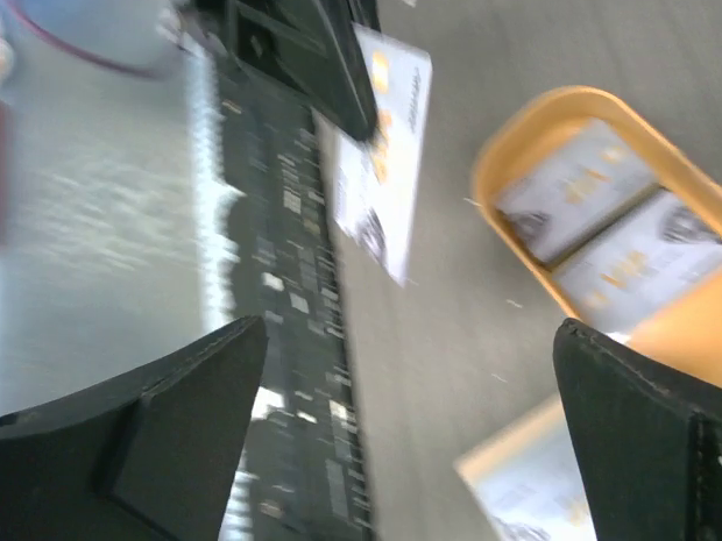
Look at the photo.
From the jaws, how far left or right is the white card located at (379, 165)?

left by 0.4 inches

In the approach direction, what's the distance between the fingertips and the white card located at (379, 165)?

approximately 2.6 inches

